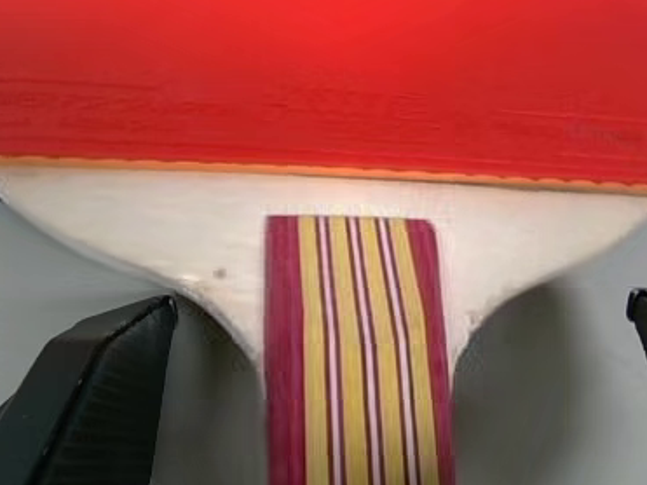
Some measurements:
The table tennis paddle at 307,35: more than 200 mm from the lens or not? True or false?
False.
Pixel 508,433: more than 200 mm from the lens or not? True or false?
False.
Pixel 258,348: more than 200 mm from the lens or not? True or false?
False.
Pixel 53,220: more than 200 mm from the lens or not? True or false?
False.
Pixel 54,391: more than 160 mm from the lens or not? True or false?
False.
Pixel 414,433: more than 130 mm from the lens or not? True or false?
False.
